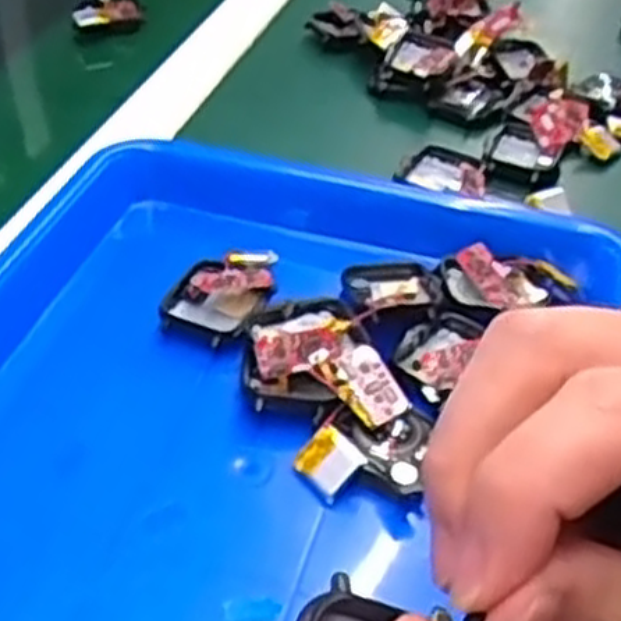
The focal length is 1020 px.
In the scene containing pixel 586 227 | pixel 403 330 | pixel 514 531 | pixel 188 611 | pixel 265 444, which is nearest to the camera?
pixel 514 531

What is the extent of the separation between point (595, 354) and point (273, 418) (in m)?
0.19

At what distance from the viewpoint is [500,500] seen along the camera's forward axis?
0.18 meters

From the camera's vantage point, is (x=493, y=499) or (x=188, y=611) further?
(x=188, y=611)

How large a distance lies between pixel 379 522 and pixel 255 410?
0.06 m

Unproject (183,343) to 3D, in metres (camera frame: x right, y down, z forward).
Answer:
(-0.051, 0.013, 0.402)

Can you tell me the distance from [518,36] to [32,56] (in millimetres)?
737

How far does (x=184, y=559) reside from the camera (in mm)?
325

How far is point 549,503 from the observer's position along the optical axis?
17.6 cm

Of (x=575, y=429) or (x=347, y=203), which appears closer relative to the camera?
(x=575, y=429)

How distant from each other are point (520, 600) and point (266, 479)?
18.4 cm

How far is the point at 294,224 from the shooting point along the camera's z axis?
473 mm

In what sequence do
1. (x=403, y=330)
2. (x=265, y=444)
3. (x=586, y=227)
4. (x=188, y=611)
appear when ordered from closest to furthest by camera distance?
(x=188, y=611), (x=265, y=444), (x=403, y=330), (x=586, y=227)

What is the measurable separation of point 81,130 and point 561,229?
2.982 feet

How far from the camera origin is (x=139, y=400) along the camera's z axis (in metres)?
0.38

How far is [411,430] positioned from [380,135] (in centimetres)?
26.5

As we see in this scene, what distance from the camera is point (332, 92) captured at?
61.1 cm

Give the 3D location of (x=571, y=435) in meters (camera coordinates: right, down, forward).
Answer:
(0.044, 0.021, 0.179)

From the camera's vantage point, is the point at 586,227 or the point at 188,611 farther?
the point at 586,227

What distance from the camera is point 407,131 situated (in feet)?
1.89

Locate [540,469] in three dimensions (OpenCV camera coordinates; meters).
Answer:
(0.039, 0.027, 0.178)

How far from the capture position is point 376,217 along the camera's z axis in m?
0.47

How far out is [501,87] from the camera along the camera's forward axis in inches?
23.39
